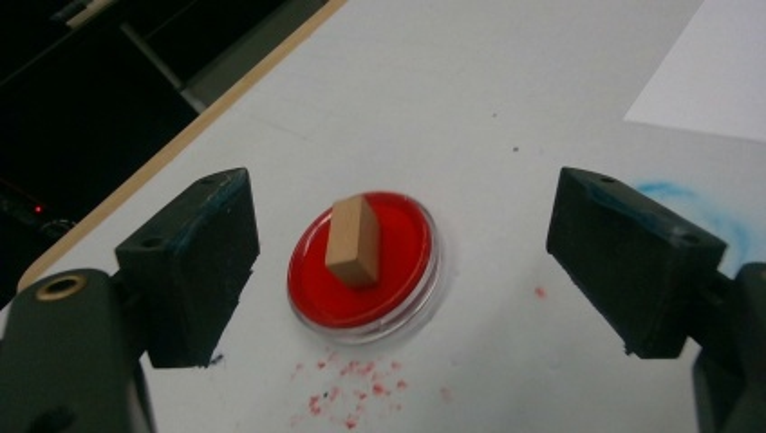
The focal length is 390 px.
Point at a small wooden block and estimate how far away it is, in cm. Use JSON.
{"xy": [354, 230], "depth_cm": 16.9}
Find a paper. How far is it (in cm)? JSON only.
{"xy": [703, 94], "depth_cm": 18.1}
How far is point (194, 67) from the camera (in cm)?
156.2
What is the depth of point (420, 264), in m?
0.172
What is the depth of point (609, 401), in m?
0.127
